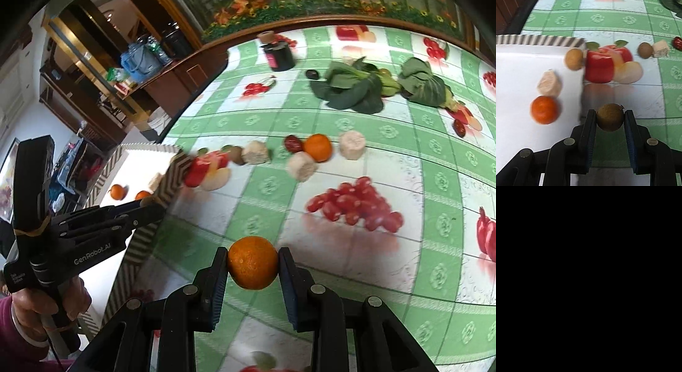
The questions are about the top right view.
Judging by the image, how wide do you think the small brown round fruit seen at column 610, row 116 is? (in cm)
2.1 centimetres
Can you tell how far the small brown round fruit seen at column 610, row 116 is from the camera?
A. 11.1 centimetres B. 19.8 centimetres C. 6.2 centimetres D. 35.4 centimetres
A.
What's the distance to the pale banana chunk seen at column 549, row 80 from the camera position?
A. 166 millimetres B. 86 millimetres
A.
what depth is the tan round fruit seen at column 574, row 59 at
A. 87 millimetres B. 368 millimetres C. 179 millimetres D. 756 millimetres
C.
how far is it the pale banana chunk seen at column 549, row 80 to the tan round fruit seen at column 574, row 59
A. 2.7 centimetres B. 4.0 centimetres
B.
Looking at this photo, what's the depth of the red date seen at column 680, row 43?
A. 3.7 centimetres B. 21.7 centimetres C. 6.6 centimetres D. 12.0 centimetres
B.
